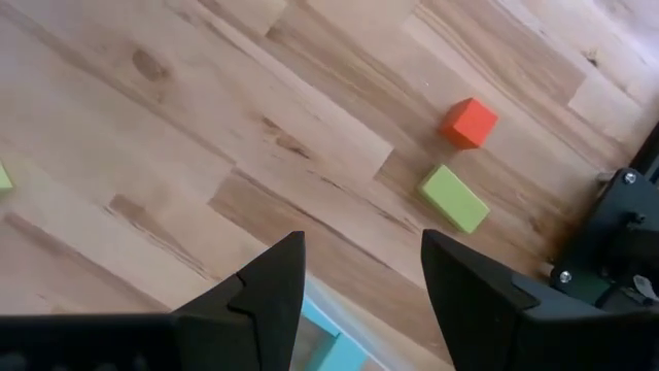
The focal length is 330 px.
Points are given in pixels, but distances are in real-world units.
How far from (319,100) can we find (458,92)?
0.125m

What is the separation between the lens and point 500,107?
12.02 inches

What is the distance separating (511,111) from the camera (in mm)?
307

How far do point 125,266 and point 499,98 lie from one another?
0.355m

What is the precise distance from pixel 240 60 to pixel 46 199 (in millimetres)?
189

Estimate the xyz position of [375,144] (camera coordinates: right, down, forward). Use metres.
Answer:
(0.034, -0.036, 0.292)

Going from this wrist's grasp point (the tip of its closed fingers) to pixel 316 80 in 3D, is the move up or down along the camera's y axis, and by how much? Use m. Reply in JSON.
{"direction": "up", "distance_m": 0.108}

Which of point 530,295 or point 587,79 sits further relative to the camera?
point 587,79

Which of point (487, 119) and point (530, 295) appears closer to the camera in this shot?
point (530, 295)

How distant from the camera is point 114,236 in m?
0.269

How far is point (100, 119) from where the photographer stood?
264 millimetres

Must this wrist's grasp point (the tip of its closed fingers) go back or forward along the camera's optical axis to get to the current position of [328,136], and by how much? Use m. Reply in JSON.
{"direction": "forward", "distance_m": 0.178}

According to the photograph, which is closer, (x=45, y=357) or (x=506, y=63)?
(x=45, y=357)

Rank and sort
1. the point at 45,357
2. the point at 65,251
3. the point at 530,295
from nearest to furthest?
the point at 45,357, the point at 530,295, the point at 65,251

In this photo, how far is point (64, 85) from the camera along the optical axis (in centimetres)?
26.0

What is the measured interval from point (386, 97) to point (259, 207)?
5.69 inches

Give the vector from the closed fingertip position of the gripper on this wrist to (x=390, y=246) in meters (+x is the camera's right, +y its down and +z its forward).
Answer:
(0.038, 0.035, 0.189)

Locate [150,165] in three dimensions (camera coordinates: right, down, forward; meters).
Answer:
(-0.151, -0.017, 0.270)

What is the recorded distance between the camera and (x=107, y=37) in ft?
0.860

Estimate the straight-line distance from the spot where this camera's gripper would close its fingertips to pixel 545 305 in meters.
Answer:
0.056

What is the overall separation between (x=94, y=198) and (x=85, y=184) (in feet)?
0.040

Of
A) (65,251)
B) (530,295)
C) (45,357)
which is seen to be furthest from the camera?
(65,251)

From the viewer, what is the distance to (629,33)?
317 mm

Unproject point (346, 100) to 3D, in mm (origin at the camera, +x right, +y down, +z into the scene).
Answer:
(8, -74, 287)

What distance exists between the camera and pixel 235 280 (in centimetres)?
7.1

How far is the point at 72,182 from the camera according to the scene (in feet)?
0.864

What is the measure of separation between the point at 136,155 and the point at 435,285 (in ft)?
0.862
